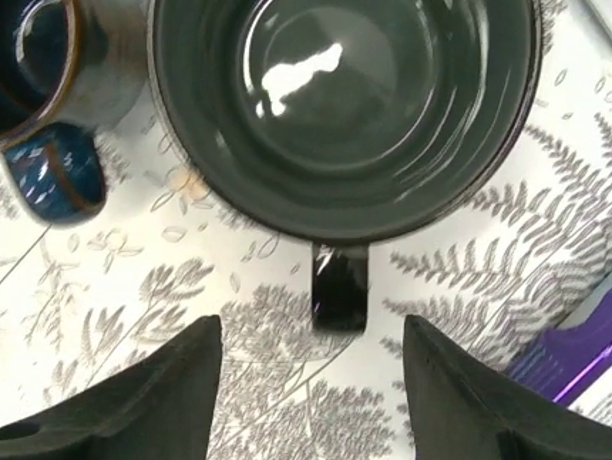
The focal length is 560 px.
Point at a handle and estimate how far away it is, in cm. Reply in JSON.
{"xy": [339, 269], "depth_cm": 15.0}
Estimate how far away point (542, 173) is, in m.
0.220
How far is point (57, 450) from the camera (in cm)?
6.2
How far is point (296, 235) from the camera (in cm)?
13.6
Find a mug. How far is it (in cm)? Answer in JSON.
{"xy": [0, 34], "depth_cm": 19.0}
